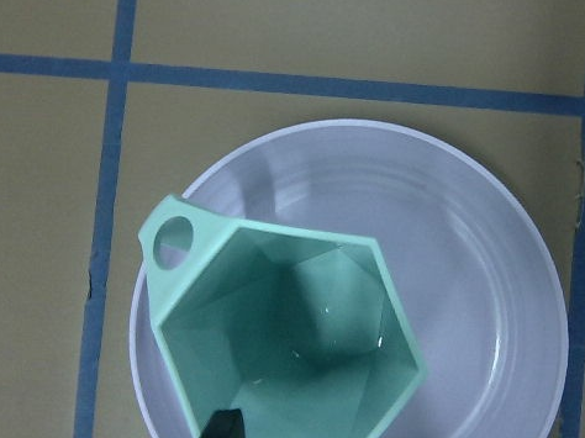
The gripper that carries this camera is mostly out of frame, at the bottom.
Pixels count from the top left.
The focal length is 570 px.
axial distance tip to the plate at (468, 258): 12 cm
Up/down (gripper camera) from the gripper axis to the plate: up
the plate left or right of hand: right
